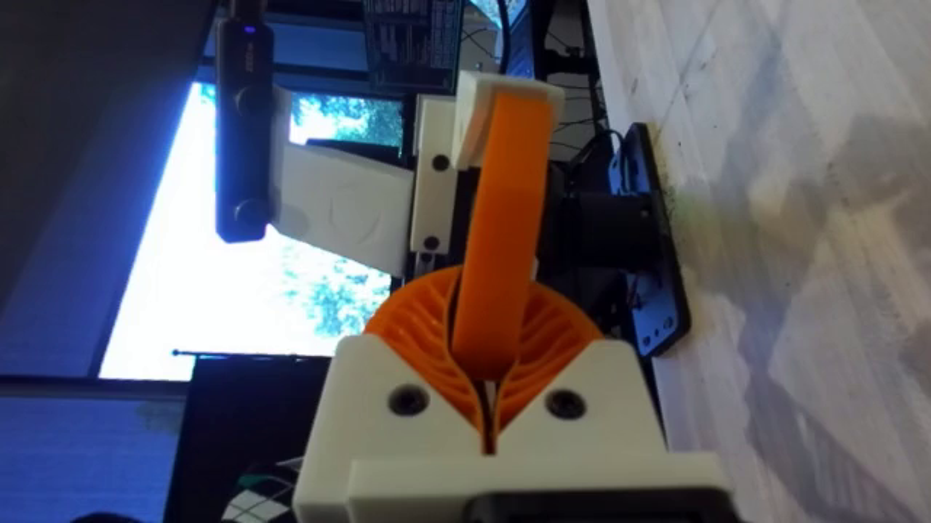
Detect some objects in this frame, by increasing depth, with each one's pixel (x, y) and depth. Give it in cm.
- black metal base plate: [656, 302]; 40.9 cm
- black monitor: [530, 25]; 101.7 cm
- black monitor: [412, 47]; 197.7 cm

